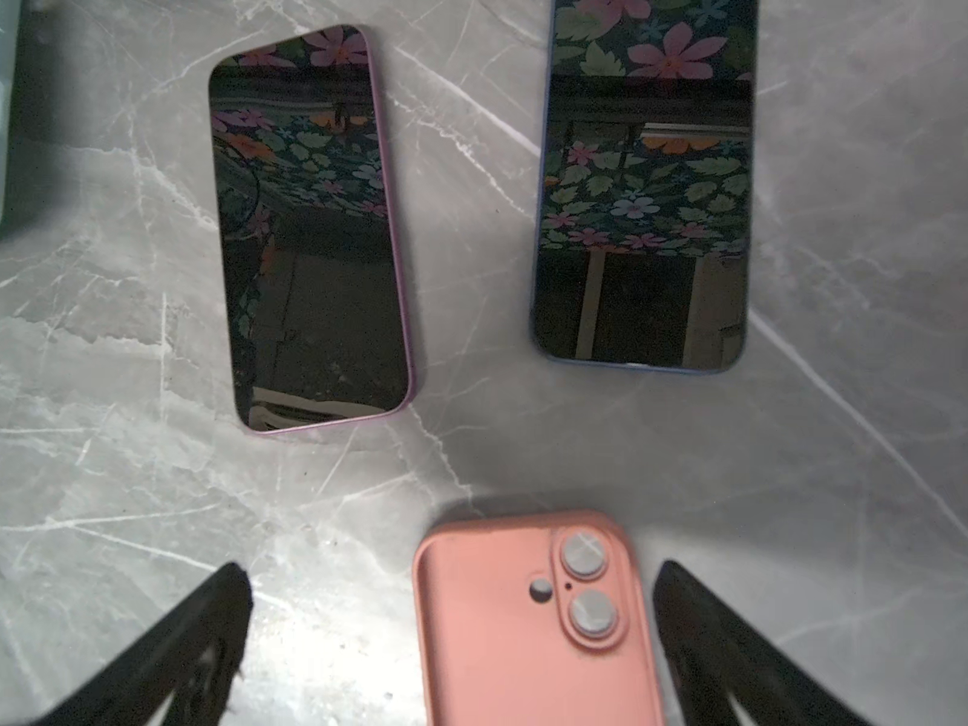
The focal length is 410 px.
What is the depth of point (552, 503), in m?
0.144
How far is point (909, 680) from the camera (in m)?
0.126
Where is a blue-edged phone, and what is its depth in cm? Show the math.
Position in the image: (644, 222)
Endpoints: (542, 176), (751, 187)
Size in pixels = sqrt((751 - 542)^2 + (187 - 176)^2) = 209 px
True size ≈ 6.9 cm
Depth = focal length * true size / size in pixels = 410 * 6.9 / 209 = 13.5 cm
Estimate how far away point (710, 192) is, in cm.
13.9
